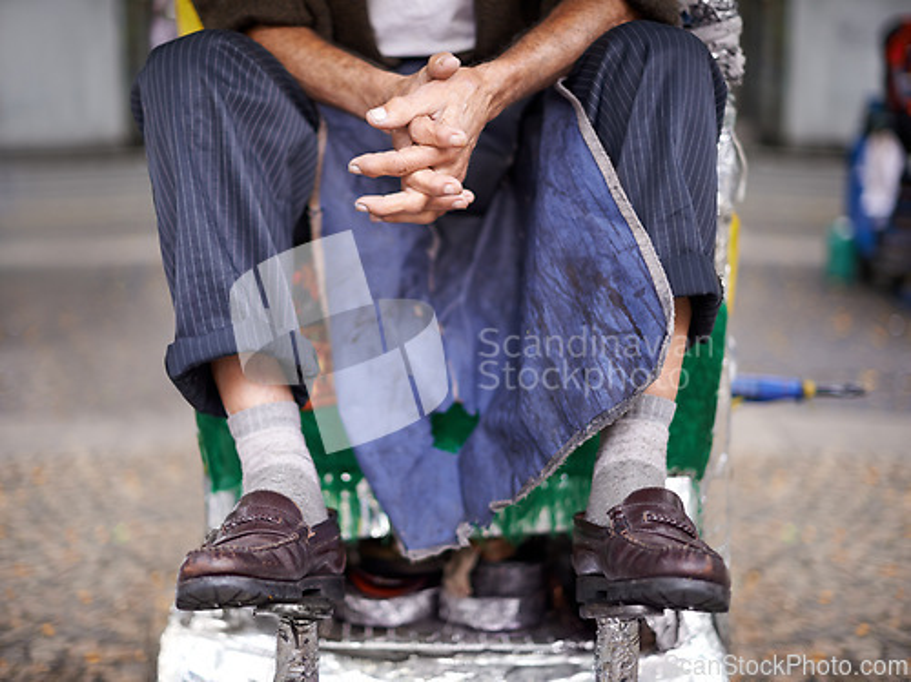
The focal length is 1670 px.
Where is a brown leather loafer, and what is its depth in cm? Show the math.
Position in the image: (263, 558)
Edge pixels: (177, 577), (341, 542)
Apparent size = sqrt((341 - 177)^2 + (577 - 542)^2) = 168 px
Physical size: about 13.6 cm
Distance from the camera = focal length * physical size / apparent size = 1670 * 13.6 / 168 = 135.2 cm
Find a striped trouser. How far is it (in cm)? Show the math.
Position in the image: (270, 170)
Edge pixels: (155, 192), (713, 137)
Apparent size = sqrt((713 - 155)^2 + (192 - 137)^2) = 561 px
Physical size: about 49.4 cm
Distance from the camera = focal length * physical size / apparent size = 1670 * 49.4 / 561 = 147.1 cm
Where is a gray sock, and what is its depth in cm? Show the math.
Position in the image: (631, 454)
Edge pixels: (593, 522), (664, 398)
Apparent size = sqrt((664 - 593)^2 + (522 - 398)^2) = 143 px
Physical size: about 12.4 cm
Distance from the camera = focal length * physical size / apparent size = 1670 * 12.4 / 143 = 144.8 cm
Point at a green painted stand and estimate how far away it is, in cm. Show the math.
Position in the image: (460, 427)
Edge pixels: (212, 489), (711, 427)
Apparent size = sqrt((711 - 212)^2 + (489 - 427)^2) = 503 px
Physical size: about 48.6 cm
Distance from the camera = focal length * physical size / apparent size = 1670 * 48.6 / 503 = 161.4 cm
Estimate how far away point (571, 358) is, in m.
1.479
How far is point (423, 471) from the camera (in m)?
1.579
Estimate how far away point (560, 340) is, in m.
1.496
